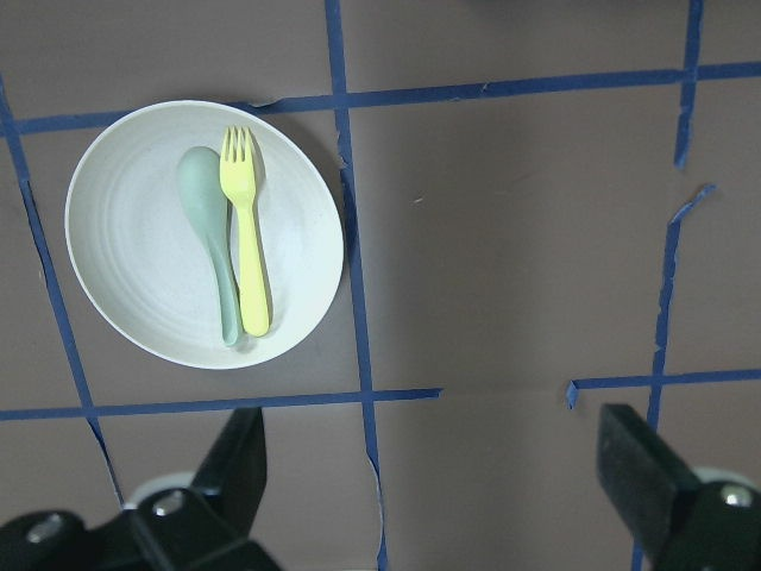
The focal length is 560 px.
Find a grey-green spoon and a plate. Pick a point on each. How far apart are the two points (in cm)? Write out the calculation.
Grey-green spoon: at (205, 202), depth ~ 39.7 cm
Plate: at (140, 264), depth ~ 42.5 cm
Gap in the image plane ~ 7.3 cm
Depth gap = 42.5 - 39.7 = 2.8 cm
Total distance = sqrt(gap in the image plane**2 + depth gap**2) = sqrt(7.3**2 + 2.8**2) = 7.8 cm
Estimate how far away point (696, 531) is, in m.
0.09
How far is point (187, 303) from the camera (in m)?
0.44
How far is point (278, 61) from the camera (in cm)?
37.9
